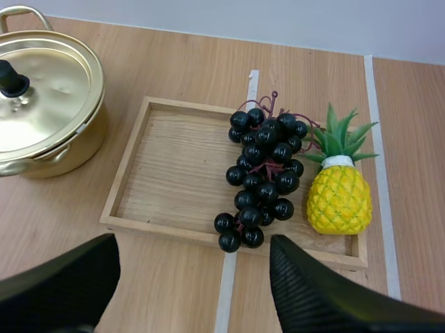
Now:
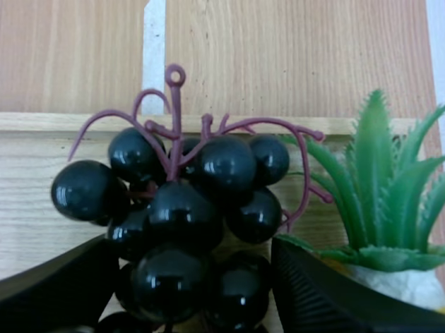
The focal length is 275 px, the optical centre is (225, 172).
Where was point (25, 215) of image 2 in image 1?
[195, 143]
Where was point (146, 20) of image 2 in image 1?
[250, 85]
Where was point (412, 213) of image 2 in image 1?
[342, 134]
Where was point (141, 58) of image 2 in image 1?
[246, 98]
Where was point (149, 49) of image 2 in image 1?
[250, 95]
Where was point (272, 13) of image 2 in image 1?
[301, 89]
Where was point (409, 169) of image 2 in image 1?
[341, 122]
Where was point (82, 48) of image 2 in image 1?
[223, 91]
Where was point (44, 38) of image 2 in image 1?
[208, 86]
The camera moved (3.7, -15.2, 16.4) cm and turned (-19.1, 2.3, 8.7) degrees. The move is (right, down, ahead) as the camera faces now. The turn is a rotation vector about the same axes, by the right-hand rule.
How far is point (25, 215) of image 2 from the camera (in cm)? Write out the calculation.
Same point in image 1: (195, 143)
Lens distortion: small
With the camera's turn undone = (195, 143) rotated by (19.1, -2.3, -8.7) degrees = (168, 50)
Disparity in y = 50 - 215 = -165 px
Pixels from centre = 50 - 172 = -122 px
Depth = (focal length * move down - pixels from centre * move ahead) / disparity = (275 * (-15.2) - (-122) * 16.4) / (-165) = (-4180 - (-2000.8)) / (-165) = -2179.2 / (-165) = 13.2 cm
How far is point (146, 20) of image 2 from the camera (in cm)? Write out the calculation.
Same point in image 1: (250, 85)
Lens distortion: small
With the camera's turn undone = (250, 85) rotated by (19.1, -2.3, -8.7) degrees = (219, -35)
Disparity in x = 219 - 146 = 73 px
Pixels from centre = 219 - 225 = -6 px
Depth = (focal length * move right - pixels from centre * move ahead) / disparity = (275 * 3.7 - (-6) * 16.4) / 73 = (1017.5 - (-98.4)) / 73 = 1115.9 / 73 = 15.3 cm
